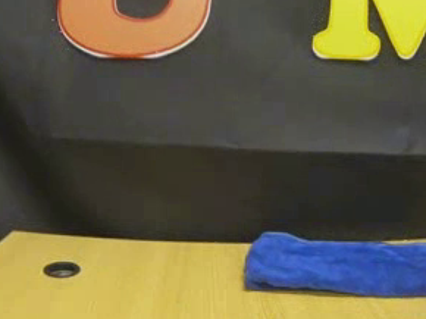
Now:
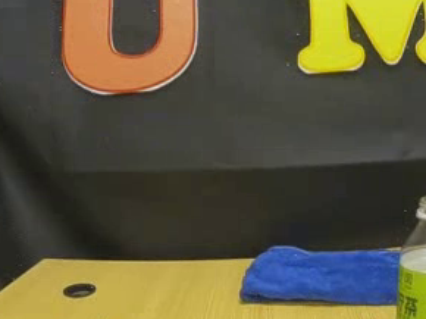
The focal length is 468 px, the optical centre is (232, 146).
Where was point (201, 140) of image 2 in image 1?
[203, 115]
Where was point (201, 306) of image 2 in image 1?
[203, 292]
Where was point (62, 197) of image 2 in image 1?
[38, 164]
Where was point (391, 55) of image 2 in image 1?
[406, 49]
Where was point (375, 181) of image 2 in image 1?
[372, 173]
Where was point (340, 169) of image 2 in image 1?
[343, 158]
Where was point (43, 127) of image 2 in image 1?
[26, 87]
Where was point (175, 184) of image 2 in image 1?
[168, 160]
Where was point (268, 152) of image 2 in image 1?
[272, 134]
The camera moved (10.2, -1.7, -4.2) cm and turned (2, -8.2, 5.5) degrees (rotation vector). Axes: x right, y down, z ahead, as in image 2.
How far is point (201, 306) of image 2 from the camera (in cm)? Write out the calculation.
Match in image 1: (203, 292)
Lens distortion: too large to triangulate
Depth by eye ~ 59.3 cm
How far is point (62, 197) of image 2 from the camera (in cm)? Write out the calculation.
Match in image 1: (38, 164)
Lens distortion: too large to triangulate
Depth by eye ~ 81.3 cm
